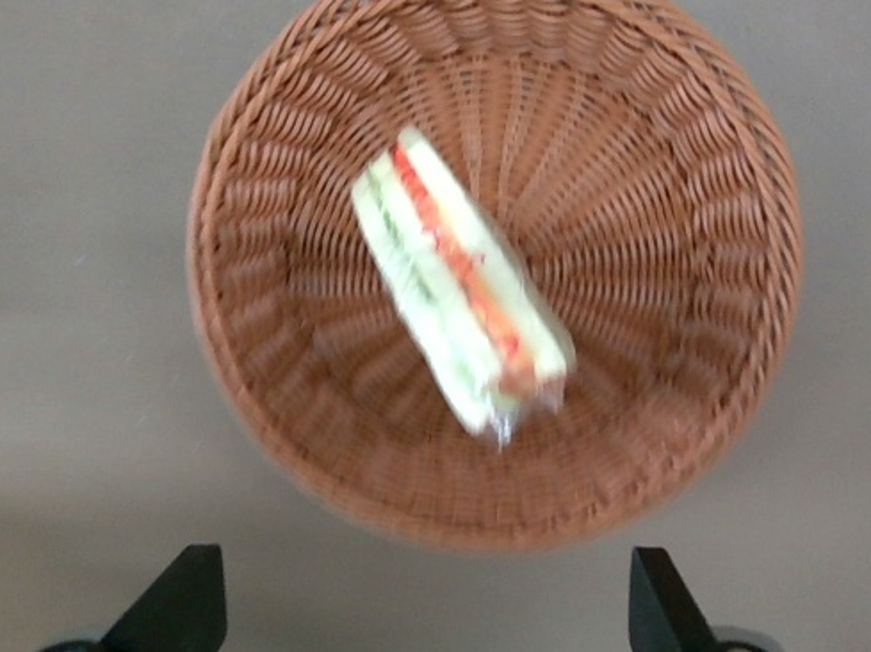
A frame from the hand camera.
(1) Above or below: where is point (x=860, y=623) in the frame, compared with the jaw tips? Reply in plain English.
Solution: In the frame, point (x=860, y=623) is below the jaw tips.
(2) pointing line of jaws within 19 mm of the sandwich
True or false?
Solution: False.
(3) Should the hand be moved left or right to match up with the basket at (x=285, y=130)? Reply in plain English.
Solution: With respect to the fingers, the basket is located on the left.
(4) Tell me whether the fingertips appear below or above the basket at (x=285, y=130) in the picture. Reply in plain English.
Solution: In the picture, the fingertips are below the basket at (x=285, y=130).
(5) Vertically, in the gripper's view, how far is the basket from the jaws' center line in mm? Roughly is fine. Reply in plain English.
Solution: Viewed through the wrist-mounted camera, the basket is displaced vertically from the gripper's boresight by 121 mm up.
